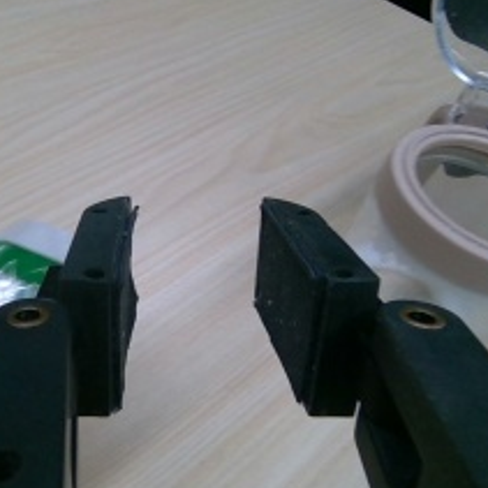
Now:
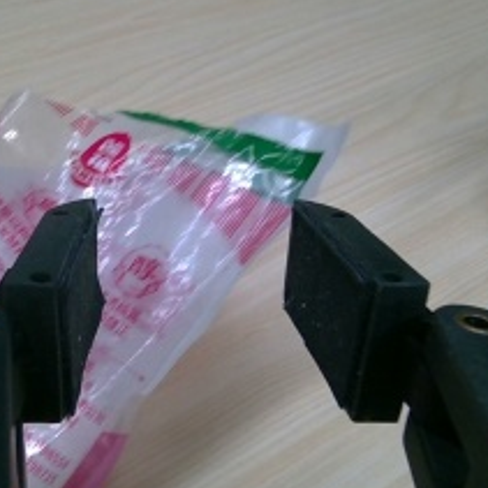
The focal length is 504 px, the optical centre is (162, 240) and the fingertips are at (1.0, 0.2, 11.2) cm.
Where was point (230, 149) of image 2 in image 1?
out of view
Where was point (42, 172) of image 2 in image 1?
out of view
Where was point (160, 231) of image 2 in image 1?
out of view
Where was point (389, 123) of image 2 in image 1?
[206, 181]
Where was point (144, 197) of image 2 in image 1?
out of view
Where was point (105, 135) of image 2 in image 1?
out of view
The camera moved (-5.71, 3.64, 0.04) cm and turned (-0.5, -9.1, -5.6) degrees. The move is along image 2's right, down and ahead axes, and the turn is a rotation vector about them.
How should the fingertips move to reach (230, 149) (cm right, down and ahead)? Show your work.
Match in image 1: out of view, so can't triangulate
Estimated depth: about 18.7 cm
Right of the camera = (x - centre x) * depth / focal length = (230 - 162) * 18.7 / 504 = 2.5 cm
Down from the camera = (y - centre y) * depth / focal length = (149 - 240) * 18.7 / 504 = -3.4 cm
From the fingertips = (right, down, depth) - fingertips = (2.5, -3.4, 18.7) - (1.0, 0.2, 11.2) = (1.5, -3.6, 7.5) cm
Between the fingers? no
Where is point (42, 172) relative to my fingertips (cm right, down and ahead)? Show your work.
Match in image 1: out of view, so can't triangulate
Estimated depth: about 19.0 cm
Right of the camera = (x - centre x) * depth / focal length = (42 - 162) * 19.0 / 504 = -4.5 cm
Down from the camera = (y - centre y) * depth / focal length = (172 - 240) * 19.0 / 504 = -2.6 cm
From the fingertips = (right, down, depth) - fingertips = (-4.5, -2.6, 19.0) - (1.0, 0.2, 11.2) = (-5.5, -2.8, 7.8) cm
Between the fingers? no
